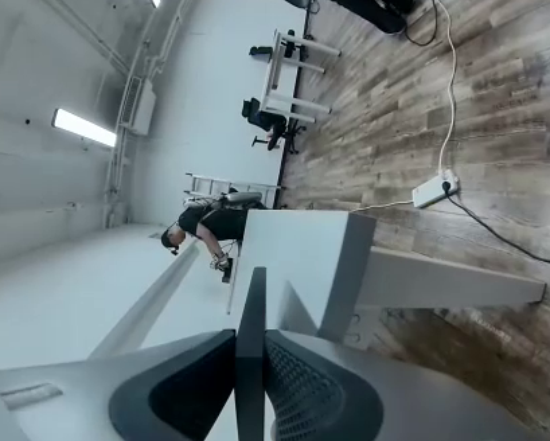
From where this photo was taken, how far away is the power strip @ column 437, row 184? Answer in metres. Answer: 0.705
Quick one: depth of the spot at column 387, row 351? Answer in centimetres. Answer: 83.0
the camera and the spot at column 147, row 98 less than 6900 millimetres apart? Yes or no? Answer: yes
